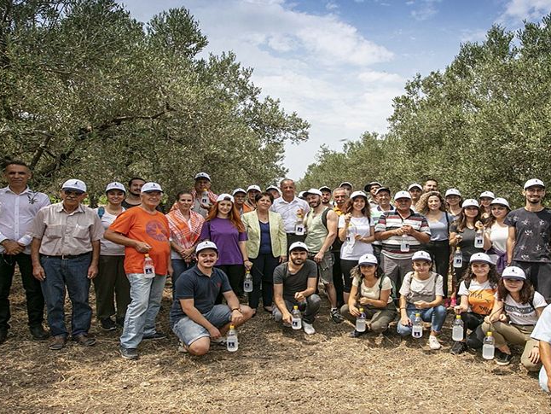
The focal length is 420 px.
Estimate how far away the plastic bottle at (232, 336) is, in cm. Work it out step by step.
Edges: (232, 324), (232, 352)
True span ≈ 39.5 cm
Span in the image = 352 − 324 = 28 px
Depth = focal length × true span / span in the image = 420 × 39.5 / 28 = 592.5 cm
